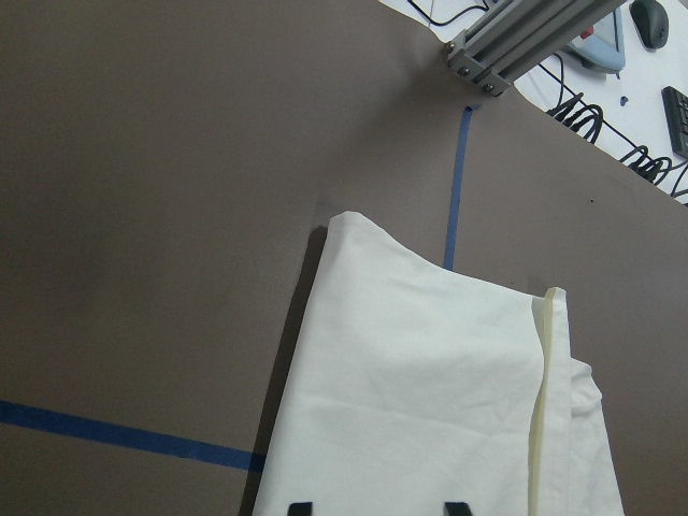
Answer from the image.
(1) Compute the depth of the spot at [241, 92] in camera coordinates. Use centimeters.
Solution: around 36.0 centimeters
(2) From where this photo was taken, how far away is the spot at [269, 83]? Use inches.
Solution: around 14.7 inches
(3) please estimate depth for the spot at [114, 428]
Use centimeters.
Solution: around 26.4 centimeters
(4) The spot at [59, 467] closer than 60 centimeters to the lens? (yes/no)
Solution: yes
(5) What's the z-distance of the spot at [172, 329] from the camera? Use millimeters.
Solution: around 293 millimeters
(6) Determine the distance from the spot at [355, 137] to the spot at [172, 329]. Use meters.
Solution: around 0.208 meters
